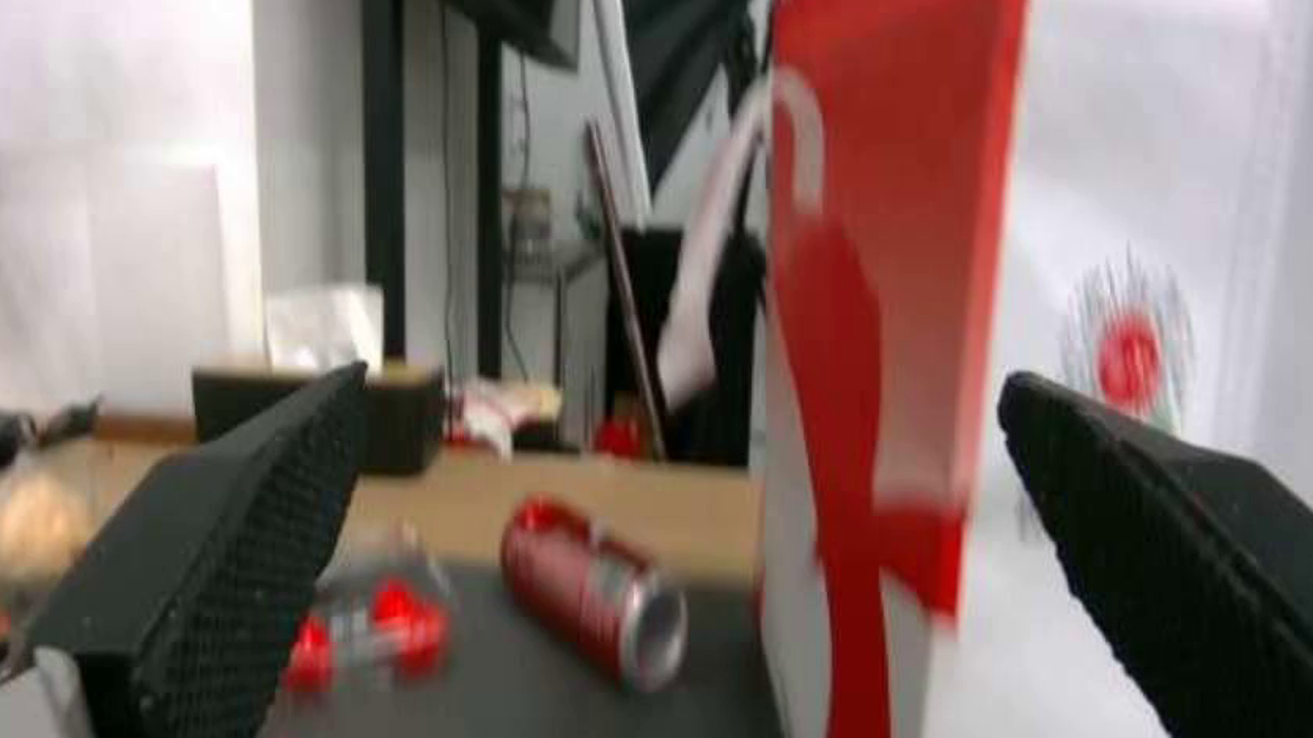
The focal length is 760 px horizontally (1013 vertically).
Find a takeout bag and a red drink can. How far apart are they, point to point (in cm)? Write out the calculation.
Takeout bag: pixel (897, 414), depth ≈ 23.8 cm
Red drink can: pixel (592, 587), depth ≈ 46.7 cm
Gap across the image ≈ 13.8 cm
Depth gap = 46.7 - 23.8 = 22.9 cm
Distance = √(gap across the image² + depth gap²) = √(13.8² + 22.9²) = 26.7 cm
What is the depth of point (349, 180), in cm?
103.1
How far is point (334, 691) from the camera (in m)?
0.443
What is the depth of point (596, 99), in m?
2.785
